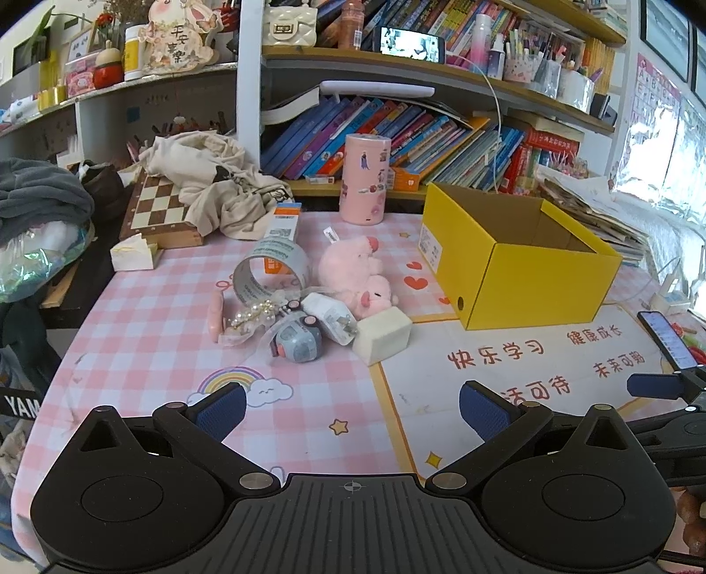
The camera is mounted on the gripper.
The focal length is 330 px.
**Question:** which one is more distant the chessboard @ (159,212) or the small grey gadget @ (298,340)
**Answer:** It's the chessboard.

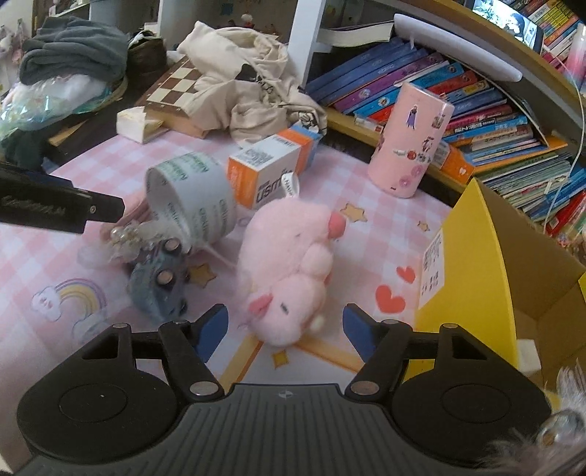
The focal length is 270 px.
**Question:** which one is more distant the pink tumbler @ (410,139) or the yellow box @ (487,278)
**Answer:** It's the pink tumbler.

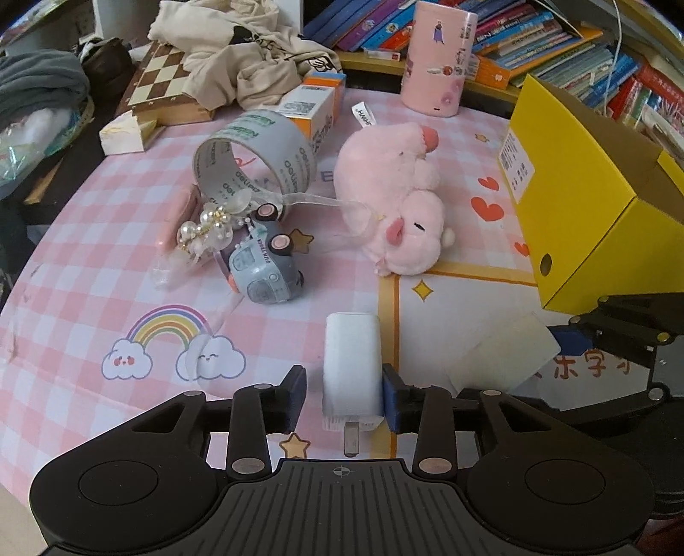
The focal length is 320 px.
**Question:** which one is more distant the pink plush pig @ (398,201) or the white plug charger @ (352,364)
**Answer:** It's the pink plush pig.

